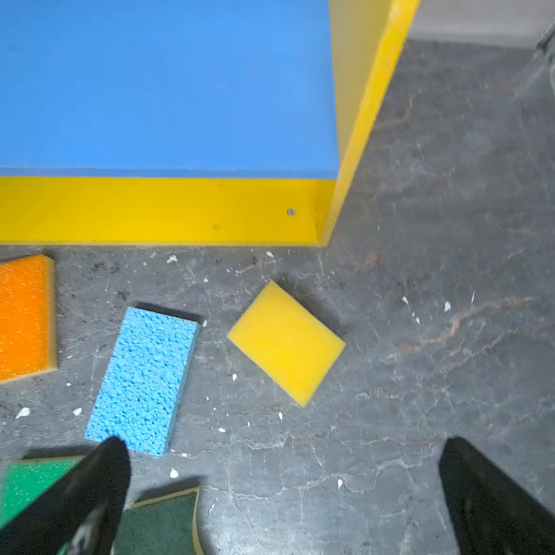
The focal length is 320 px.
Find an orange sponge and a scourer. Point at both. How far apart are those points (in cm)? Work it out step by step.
Orange sponge: at (13, 304), depth ≈ 33.2 cm
Scourer: at (145, 374), depth ≈ 32.0 cm
Gap across the image ≈ 15.3 cm
Depth gap = 33.2 - 32.0 = 1.2 cm
Total distance = √(gap across the image² + depth gap²) = √(15.3² + 1.2²) = 15.3 cm
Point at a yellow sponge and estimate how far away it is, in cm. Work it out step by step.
Position in the image: (280, 336)
Edge pixels: (247, 309), (324, 375)
Apparent size = √((324 - 247)² + (375 - 309)²) = 101 px
Actual size ≈ 9.6 cm
Depth = focal length × actual size / apparent size = 320 × 9.6 / 101 = 30.4 cm
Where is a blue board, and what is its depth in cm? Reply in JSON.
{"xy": [38, 74], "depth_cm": 26.6}
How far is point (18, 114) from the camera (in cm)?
25.4
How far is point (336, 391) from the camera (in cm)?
33.5
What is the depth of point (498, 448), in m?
0.32
